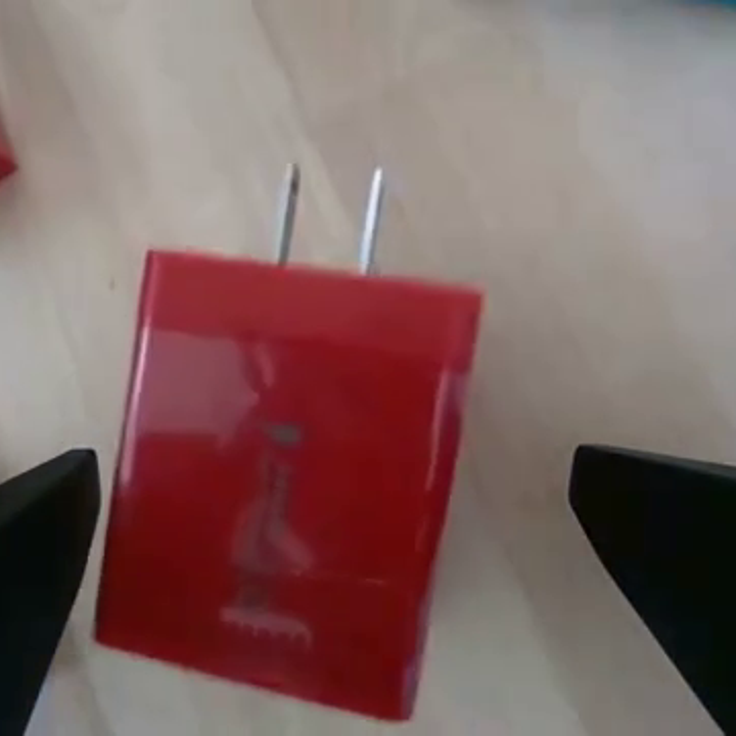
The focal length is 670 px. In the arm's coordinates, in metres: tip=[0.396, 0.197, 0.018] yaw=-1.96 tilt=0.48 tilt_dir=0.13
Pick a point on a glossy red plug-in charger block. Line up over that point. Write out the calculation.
Glossy red plug-in charger block: at (295, 481)
Going straight down, the gripper lands at: (346, 478)
Error right in the image ≈ -0.002 m
Error up in the image ≈ 0.003 m
Image right, in the arm's axes = (cos(yaw), sin(yaw)) = (cos(-1.96), sin(-1.96)) = (-0.379, -0.925)
Image up, in the arm's axes = (-sin(yaw), cos(yaw)) = (0.925, -0.379)
Move = error right × image right + error up × image up = -0.002 × (-0.379, -0.925) + 0.003 × (0.925, -0.379) = (0.004, 0.001) m
New position = tip + move = (0.396, 0.197) + (0.004, 0.001) = (0.400, 0.198) m
Distance to move = √(0.004² + 0.001²) = 0.004 m
Lined up before the move (within 0.02 m)? 0.004 < 0.02, so yes
